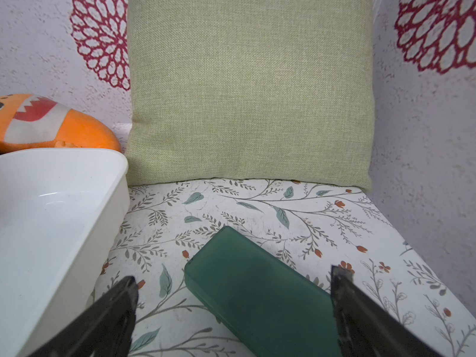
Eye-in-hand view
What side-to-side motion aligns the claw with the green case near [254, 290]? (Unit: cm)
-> right 1.7 centimeters
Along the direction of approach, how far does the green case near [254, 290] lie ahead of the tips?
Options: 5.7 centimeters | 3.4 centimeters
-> 5.7 centimeters
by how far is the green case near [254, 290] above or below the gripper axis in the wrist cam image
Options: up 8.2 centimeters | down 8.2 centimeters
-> down 8.2 centimeters
